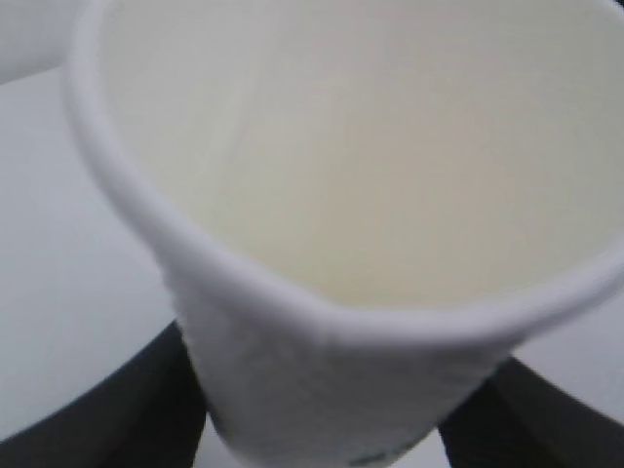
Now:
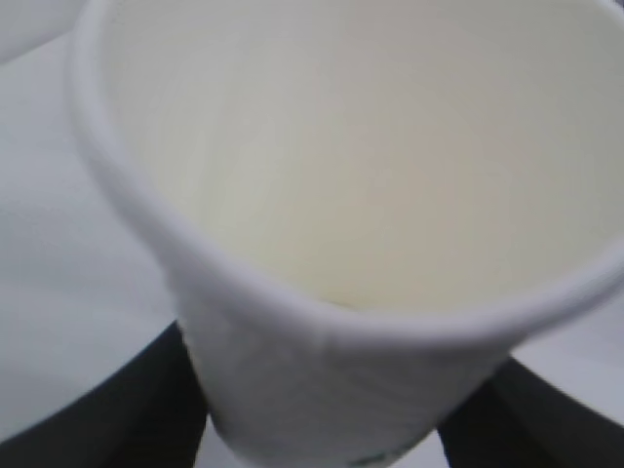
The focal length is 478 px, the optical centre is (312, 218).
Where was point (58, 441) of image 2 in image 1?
on the gripper
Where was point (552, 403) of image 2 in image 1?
on the gripper
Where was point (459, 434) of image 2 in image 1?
on the gripper
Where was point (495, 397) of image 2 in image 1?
on the gripper
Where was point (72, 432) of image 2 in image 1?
on the gripper
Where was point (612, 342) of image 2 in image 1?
out of view
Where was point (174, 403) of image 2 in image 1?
on the gripper
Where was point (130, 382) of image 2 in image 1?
on the gripper
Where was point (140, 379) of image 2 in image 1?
on the gripper
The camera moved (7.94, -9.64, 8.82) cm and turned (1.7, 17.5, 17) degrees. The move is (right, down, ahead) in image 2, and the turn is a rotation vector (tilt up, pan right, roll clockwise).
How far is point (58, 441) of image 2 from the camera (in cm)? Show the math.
In image 1: it moves with the camera, so can't triangulate
Estimated depth ≈ 6.4 cm
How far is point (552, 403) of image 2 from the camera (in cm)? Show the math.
In image 1: it moves with the camera, so can't triangulate
Estimated depth ≈ 7.5 cm
